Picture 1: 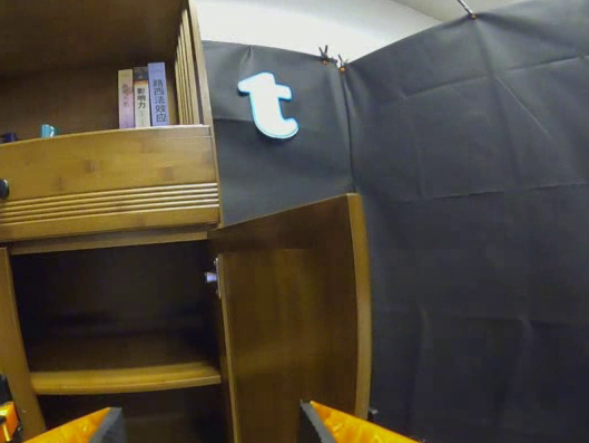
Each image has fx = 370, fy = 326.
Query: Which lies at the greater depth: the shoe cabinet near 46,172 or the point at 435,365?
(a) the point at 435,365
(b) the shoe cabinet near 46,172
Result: (a)
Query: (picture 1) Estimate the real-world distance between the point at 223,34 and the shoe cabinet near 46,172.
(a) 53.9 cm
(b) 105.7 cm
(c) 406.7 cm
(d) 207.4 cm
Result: (b)
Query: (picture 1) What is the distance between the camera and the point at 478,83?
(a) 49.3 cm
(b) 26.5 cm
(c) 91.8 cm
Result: (c)
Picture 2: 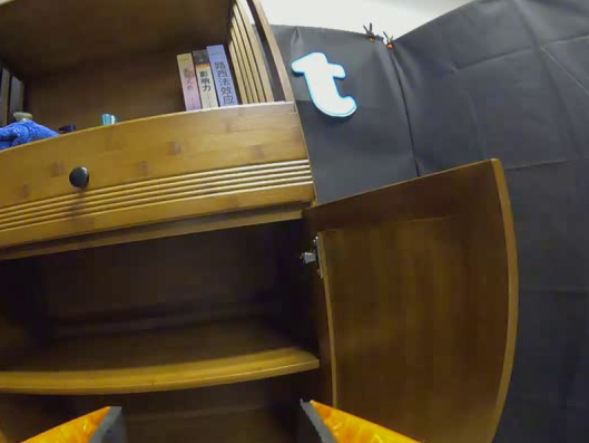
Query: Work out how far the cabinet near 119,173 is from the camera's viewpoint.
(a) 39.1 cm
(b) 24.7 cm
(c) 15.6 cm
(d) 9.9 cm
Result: (a)
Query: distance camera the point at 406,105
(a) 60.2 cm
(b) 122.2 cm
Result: (b)
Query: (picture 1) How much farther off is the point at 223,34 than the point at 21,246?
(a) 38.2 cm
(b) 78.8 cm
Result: (b)
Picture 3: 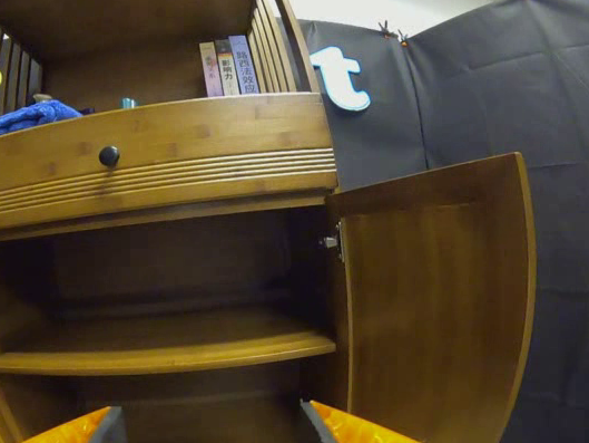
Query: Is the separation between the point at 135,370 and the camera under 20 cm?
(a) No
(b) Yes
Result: (a)
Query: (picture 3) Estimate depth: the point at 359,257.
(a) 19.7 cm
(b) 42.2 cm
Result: (b)
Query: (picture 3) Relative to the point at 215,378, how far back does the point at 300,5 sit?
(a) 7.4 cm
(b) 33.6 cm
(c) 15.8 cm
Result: (b)
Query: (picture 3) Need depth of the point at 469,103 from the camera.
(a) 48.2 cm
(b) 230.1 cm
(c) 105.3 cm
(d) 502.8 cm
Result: (c)
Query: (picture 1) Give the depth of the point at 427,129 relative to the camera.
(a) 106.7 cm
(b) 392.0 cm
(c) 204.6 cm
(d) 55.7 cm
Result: (a)
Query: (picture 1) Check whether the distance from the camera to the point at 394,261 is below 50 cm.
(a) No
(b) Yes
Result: (a)
